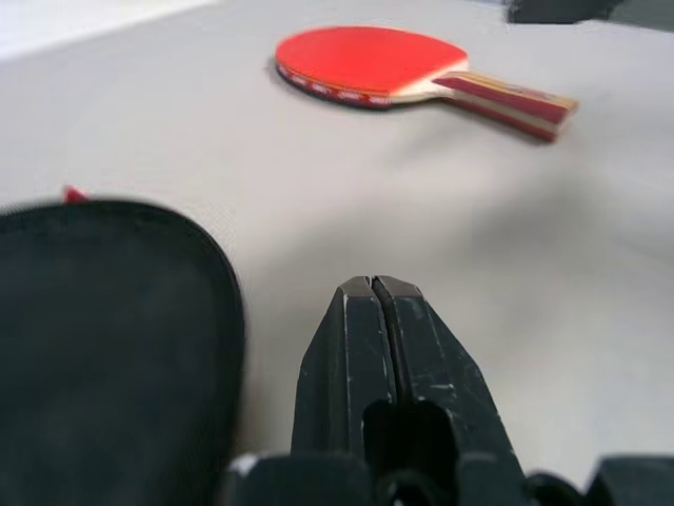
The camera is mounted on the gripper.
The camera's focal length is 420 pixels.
- From where this photo was taken, how far away is the surface at (311, 236)?
- 0.204 meters
- What depth would a depth sensor at the camera report for the surface at (487, 97)?
- 0.304 meters
- What depth does the camera see the surface at (345, 209) at?
- 0.221 meters
- I'd like to know which is nearer the camera: the surface at (170, 233) or the surface at (445, 112).
- the surface at (170, 233)
